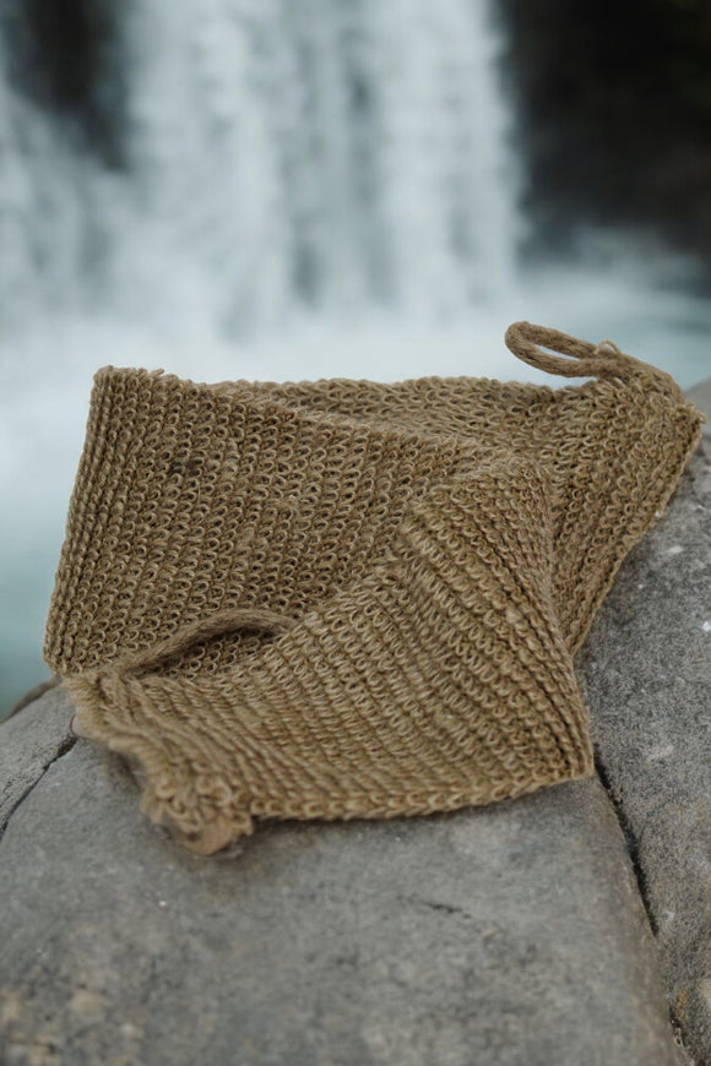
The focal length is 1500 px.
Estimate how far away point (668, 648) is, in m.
0.519
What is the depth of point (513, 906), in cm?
42.5
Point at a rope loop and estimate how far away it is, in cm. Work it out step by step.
Position in the image: (568, 347)
Edge pixels: (505, 338), (650, 368)
Apparent size = sqrt((650 - 505)**2 + (368 - 338)**2) = 148 px
True size ~ 5.5 cm
Depth = focal length * true size / apparent size = 1500 * 5.5 / 148 = 55.7 cm
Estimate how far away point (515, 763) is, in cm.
45.2
